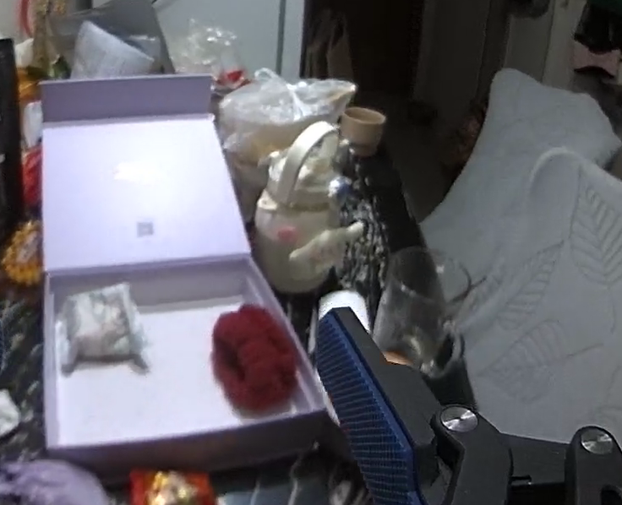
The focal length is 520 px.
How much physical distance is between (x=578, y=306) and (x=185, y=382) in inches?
17.36

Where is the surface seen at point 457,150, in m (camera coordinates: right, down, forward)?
(0.790, -0.497, 2.641)

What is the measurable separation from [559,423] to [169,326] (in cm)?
44.5

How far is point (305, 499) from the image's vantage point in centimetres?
39.6

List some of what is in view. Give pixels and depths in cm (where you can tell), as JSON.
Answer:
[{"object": "lavender box", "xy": [170, 427]}, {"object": "purple cloth", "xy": [56, 495], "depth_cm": 28.5}]

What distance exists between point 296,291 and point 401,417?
0.511 metres

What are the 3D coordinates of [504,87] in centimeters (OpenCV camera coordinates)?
(43.3, -32.6, 103.1)

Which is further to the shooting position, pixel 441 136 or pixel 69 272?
pixel 441 136

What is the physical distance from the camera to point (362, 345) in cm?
11.4

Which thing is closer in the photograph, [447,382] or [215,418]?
[215,418]

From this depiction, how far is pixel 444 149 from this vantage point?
3.115m

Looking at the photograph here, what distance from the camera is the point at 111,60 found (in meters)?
0.670

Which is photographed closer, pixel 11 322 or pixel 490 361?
pixel 11 322

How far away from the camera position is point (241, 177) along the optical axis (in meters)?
0.674

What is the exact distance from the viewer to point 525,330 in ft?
2.003

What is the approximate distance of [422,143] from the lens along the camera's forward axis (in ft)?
10.766

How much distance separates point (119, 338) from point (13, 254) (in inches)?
7.23

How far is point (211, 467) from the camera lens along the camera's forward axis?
0.399m
